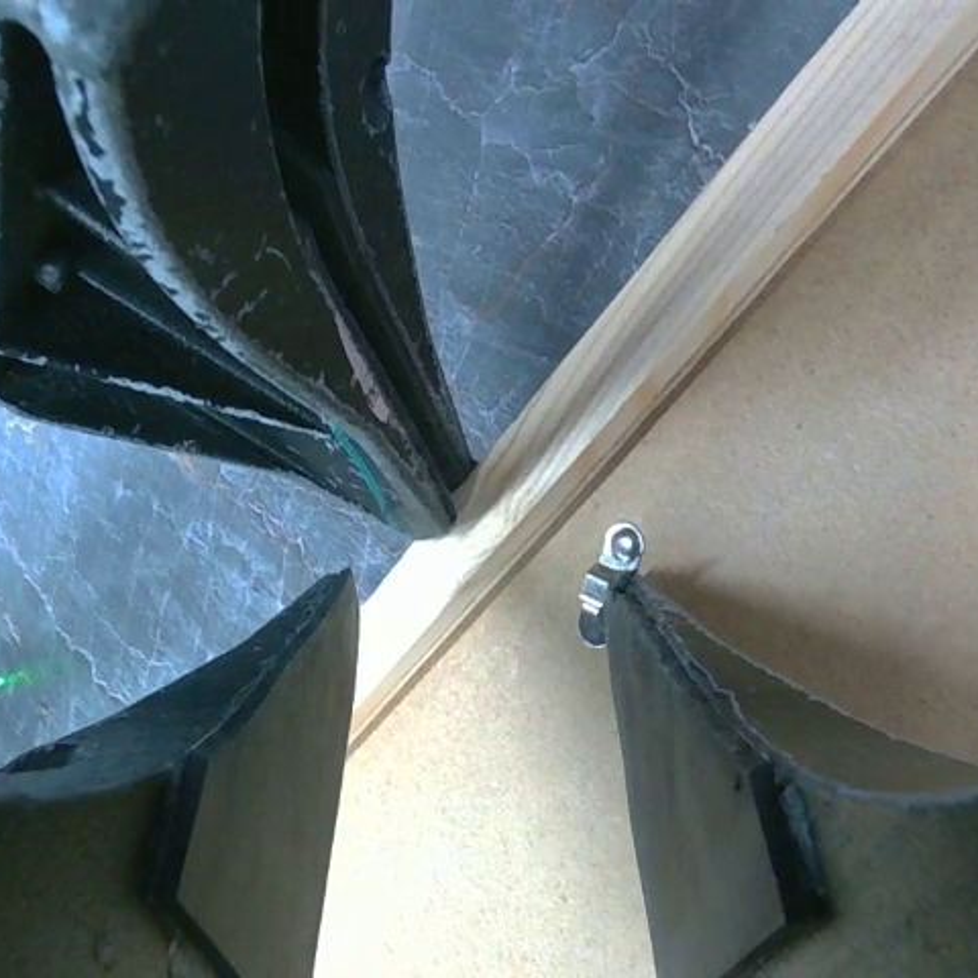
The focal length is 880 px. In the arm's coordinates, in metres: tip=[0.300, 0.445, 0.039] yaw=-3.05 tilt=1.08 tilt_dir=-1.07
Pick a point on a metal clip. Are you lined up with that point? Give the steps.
Metal clip: pixel (624, 538)
Going straight down, the gripper lands at: (542, 586)
Gap right in the image ≈ 0.018 m
Gap up in the image ≈ 0.008 m
Image right, in the arm's axes = (cos(yaw), sin(yaw)) = (cos(-3.05), sin(-3.05)) = (-0.996, -0.091)
Image up, in the arm's axes = (-sin(yaw), cos(yaw)) = (0.091, -0.996)
Move = gap right × image right + gap up × image up = 0.018 × (-0.996, -0.091) + 0.008 × (0.091, -0.996) = (-0.017, -0.010) m
Goal = tip + move = (0.300, 0.445) + (-0.017, -0.010) = (0.283, 0.435) m
Distance to move = √((-0.017)² + (-0.010)²) = 0.01972 m
Lined up (within 0.02 m)? 0.01972 < 0.02, so yes
